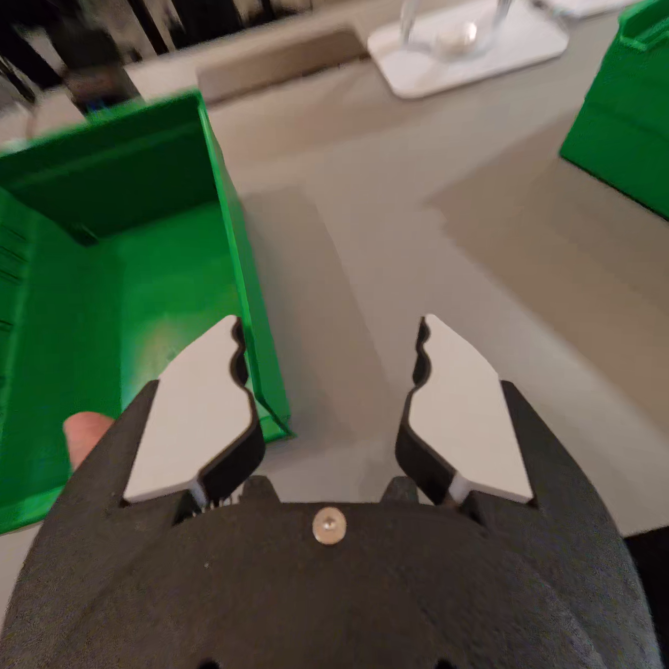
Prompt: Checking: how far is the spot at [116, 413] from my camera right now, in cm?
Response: 24.0

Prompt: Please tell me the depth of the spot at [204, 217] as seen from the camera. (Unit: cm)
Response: 32.2

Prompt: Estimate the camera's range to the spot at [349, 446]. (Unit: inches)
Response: 8.4

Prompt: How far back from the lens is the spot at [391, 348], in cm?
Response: 23.9

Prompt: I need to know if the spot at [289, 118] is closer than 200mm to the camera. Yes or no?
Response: No.

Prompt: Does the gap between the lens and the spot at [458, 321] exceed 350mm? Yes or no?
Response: No.

